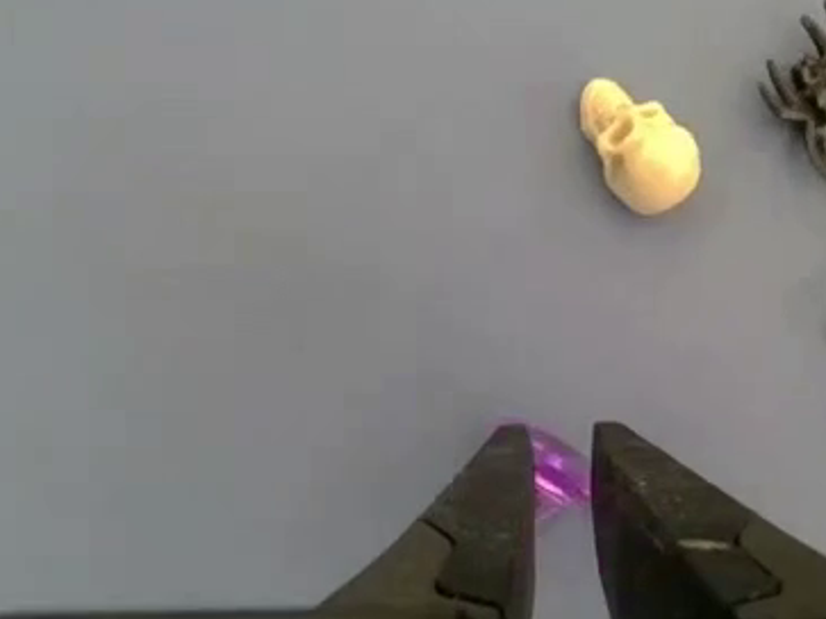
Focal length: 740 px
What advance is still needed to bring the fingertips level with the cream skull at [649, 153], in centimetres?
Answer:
Around 2.8 centimetres to go.
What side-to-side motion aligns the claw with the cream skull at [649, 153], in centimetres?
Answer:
1.6 centimetres right, approximately.
